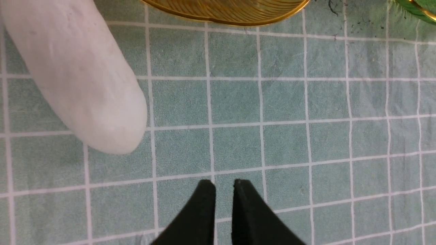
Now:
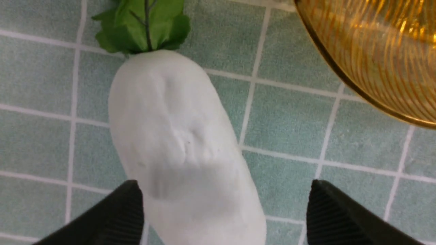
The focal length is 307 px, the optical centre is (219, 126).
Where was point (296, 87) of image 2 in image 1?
[113, 22]
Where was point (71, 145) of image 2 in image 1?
out of view
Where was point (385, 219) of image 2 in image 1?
[210, 113]
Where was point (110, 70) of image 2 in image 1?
out of view
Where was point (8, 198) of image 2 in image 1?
out of view
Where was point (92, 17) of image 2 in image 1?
out of view
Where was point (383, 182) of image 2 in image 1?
[199, 85]
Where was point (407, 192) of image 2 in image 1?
[218, 90]
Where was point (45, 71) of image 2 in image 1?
out of view
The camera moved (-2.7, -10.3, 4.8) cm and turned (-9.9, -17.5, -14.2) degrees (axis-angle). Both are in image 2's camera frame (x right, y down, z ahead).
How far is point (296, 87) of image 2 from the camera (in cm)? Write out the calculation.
In image 1: (113, 22)
Lens distortion: small
Corrected for the turn = (113, 22) rotated by (9.9, 17.5, 14.2) degrees = (242, -48)
Disparity in y = -48 − 87 = -135 px
Pixels from centre = -48 − 126 = -174 px
Depth = (focal length × move down − pixels from centre × move ahead) / disparity = (307 × (-10.3) − (-174) × 4.8) / (-135) = (-3162.1 − (-835.2)) / (-135) = -2326.9 / (-135) = 17.2 cm
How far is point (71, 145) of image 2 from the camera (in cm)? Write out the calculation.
In image 1: out of view, so can't triangulate
Estimated depth ≈ 17.8 cm
